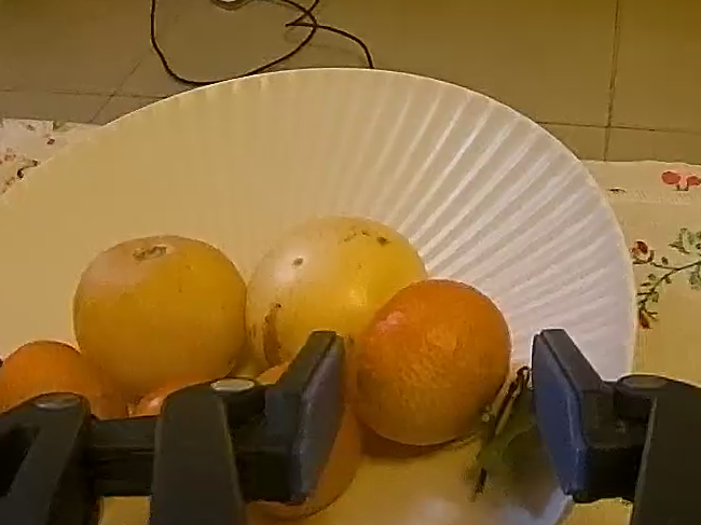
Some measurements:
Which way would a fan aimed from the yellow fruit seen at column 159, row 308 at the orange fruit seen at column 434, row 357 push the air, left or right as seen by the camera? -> right
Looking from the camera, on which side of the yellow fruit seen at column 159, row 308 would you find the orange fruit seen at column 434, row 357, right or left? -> right
